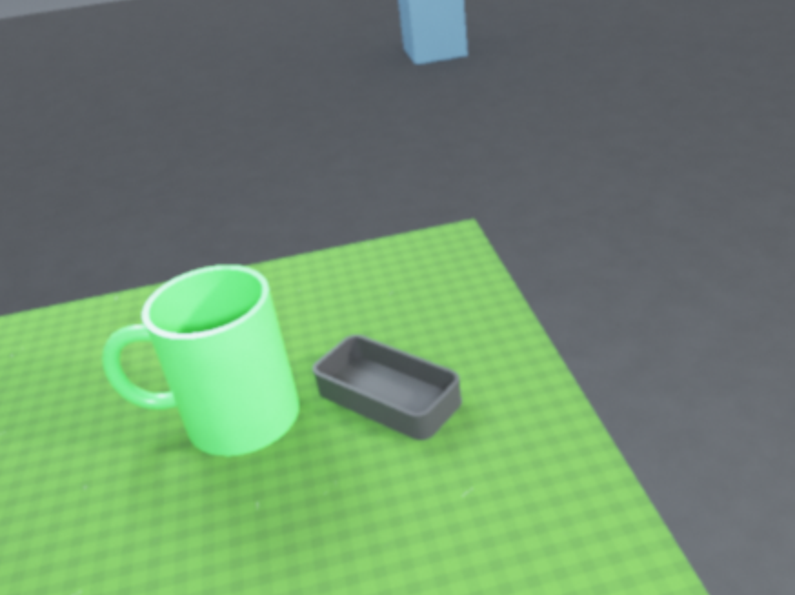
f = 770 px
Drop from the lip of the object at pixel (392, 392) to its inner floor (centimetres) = 1.9
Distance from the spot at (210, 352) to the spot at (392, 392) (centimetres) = 13.1
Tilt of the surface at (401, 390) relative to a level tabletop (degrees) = 0
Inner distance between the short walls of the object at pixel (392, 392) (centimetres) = 9.1
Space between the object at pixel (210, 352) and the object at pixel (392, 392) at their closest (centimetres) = 1.4
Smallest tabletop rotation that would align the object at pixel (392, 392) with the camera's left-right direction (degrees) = 38
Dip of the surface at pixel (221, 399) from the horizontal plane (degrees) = 90
